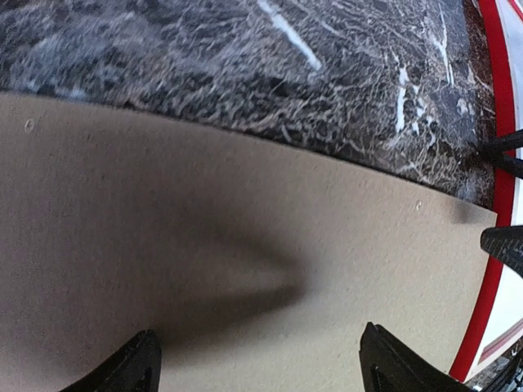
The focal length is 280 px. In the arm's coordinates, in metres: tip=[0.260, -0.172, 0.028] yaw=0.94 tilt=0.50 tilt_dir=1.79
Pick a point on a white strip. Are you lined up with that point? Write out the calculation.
White strip: at (280, 24)
Where the gripper would land: (249, 328)
Offset right in the image ≈ 0.017 m
Offset up in the image ≈ 0.128 m
Image right, in the arm's axes = (cos(yaw), sin(yaw)) = (cos(0.94), sin(0.94)) = (0.590, 0.808)
Image up, in the arm's axes = (-sin(yaw), cos(yaw)) = (-0.808, 0.590)
Move = offset right × image right + offset up × image up = 0.017 × (0.590, 0.808) + 0.128 × (-0.808, 0.590) = (-0.093, 0.089) m
Goal = tip + move = (0.260, -0.172) + (-0.093, 0.089) = (0.167, -0.083) m
Length of the move = √((-0.093)² + 0.089²) = 0.129 m
Lined up (within 0.02 m)? 0.129 ≥ 0.02, so no
